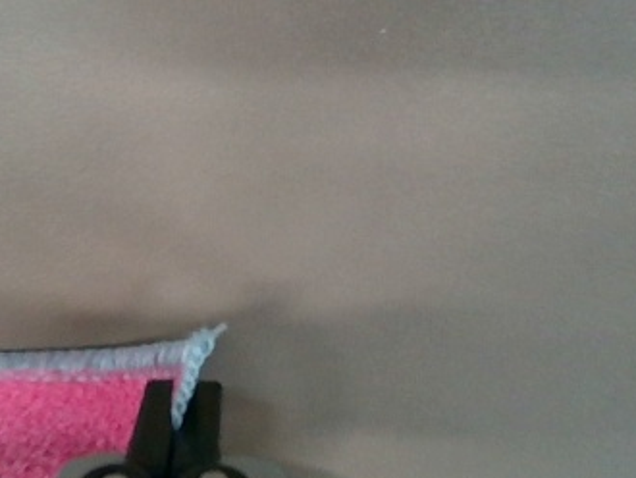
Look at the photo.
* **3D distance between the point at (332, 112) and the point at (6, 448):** 9 centimetres
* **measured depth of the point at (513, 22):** 15 centimetres
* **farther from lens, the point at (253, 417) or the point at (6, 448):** The point at (253, 417)
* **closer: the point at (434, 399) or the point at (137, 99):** The point at (137, 99)
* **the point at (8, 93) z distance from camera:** 14 centimetres
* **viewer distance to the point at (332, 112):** 15 centimetres
